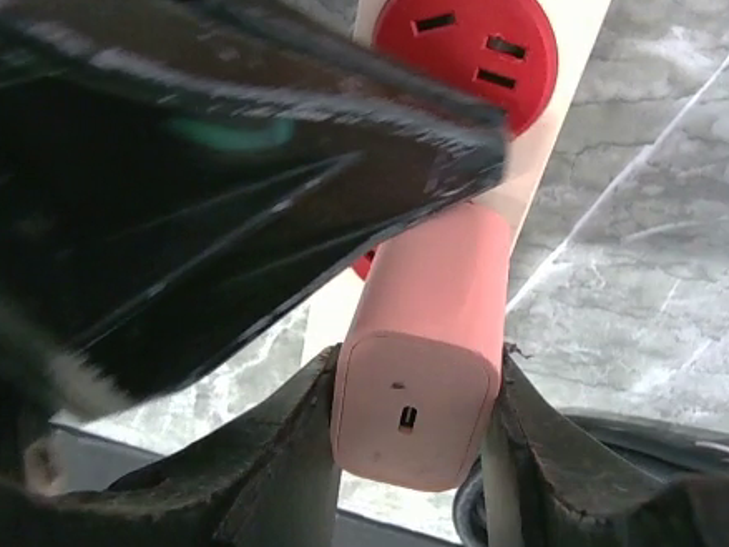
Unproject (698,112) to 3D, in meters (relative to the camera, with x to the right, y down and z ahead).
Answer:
(0.078, -0.038, 0.145)

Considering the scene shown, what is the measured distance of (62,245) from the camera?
0.09 meters

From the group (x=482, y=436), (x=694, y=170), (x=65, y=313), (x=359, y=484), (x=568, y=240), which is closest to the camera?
(x=65, y=313)

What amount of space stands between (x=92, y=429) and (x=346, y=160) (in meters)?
0.26

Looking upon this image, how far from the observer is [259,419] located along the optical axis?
0.331 feet

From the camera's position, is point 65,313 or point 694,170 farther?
point 694,170

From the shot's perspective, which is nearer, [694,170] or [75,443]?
[694,170]

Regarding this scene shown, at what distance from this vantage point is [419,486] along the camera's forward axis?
12.8 centimetres

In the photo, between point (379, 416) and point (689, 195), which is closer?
point (379, 416)

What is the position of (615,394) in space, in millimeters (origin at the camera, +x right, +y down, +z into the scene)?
(81, 39, 203)

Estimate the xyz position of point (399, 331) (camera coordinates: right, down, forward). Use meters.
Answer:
(0.006, 0.010, 0.109)

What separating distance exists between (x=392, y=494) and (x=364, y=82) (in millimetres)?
213

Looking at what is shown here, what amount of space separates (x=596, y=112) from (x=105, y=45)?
12.0 centimetres

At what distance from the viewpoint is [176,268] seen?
0.10 metres

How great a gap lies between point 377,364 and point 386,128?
0.04 m

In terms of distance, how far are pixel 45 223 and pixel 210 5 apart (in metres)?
0.03

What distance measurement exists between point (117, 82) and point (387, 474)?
8.8cm

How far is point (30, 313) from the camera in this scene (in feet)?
0.27

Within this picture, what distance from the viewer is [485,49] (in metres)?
0.12

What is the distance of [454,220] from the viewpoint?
134mm

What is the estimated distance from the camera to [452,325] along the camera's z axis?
11.1cm

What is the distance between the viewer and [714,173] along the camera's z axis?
0.499 feet

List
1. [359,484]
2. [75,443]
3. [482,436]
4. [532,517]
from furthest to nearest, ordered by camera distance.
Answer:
1. [75,443]
2. [359,484]
3. [482,436]
4. [532,517]
